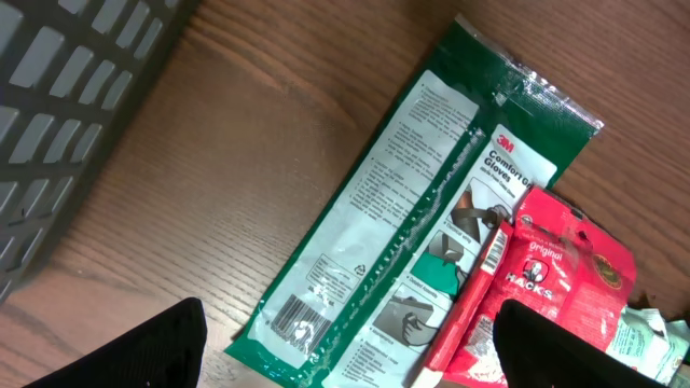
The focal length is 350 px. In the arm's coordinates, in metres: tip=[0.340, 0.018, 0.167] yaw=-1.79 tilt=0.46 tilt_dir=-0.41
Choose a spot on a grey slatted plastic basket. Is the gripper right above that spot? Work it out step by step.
Grey slatted plastic basket: at (84, 47)
Spot straight below the gripper: (324, 238)
Gap right in the picture ≈ -0.115 m
Gap up in the picture ≈ 0.099 m
Picture right, in the arm's axes = (cos(yaw), sin(yaw)) = (cos(-1.79), sin(-1.79)) = (-0.217, -0.976)
Picture up, in the arm's axes = (-sin(yaw), cos(yaw)) = (0.976, -0.217)
Move = gap right × picture right + gap up × picture up = -0.115 × (-0.217, -0.976) + 0.099 × (0.976, -0.217) = (0.122, 0.091) m
Goal = tip + move = (0.340, 0.018) + (0.122, 0.091) = (0.462, 0.109) m
Distance to move = √(0.122² + 0.091²) = 0.152 m
Lined up (within 0.02 m)? 0.152 ≥ 0.02, so no
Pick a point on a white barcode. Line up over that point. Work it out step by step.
White barcode: at (300, 324)
Spot straight below the gripper: (324, 238)
Gap right in the picture ≈ -0.017 m
Gap up in the picture ≈ -0.064 m
Picture right, in the arm's axes = (cos(yaw), sin(yaw)) = (cos(-1.79), sin(-1.79)) = (-0.217, -0.976)
Picture up, in the arm's axes = (-sin(yaw), cos(yaw)) = (0.976, -0.217)
Move = gap right × picture right + gap up × picture up = -0.017 × (-0.217, -0.976) + (-0.064) × (0.976, -0.217) = (-0.059, 0.030) m
Goal = tip + move = (0.340, 0.018) + (-0.059, 0.030) = (0.281, 0.048) m
Distance to move = √((-0.059)² + 0.030²) = 0.066 m
Lined up already (within 0.02 m)? 0.066 ≥ 0.02, so no
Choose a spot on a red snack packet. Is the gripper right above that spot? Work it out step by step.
Red snack packet: at (566, 269)
Spot straight below the gripper: (324, 238)
Gap right in the picture ≈ 0.171 m
Gap up in the picture ≈ -0.019 m
Picture right, in the arm's axes = (cos(yaw), sin(yaw)) = (cos(-1.79), sin(-1.79)) = (-0.217, -0.976)
Picture up, in the arm's axes = (-sin(yaw), cos(yaw)) = (0.976, -0.217)
Move = gap right × picture right + gap up × picture up = 0.171 × (-0.217, -0.976) + (-0.019) × (0.976, -0.217) = (-0.056, -0.163) m
Goal = tip + move = (0.340, 0.018) + (-0.056, -0.163) = (0.284, -0.145) m
Distance to move = √((-0.056)² + (-0.163)²) = 0.172 m
Lined up (within 0.02 m)? 0.172 ≥ 0.02, so no
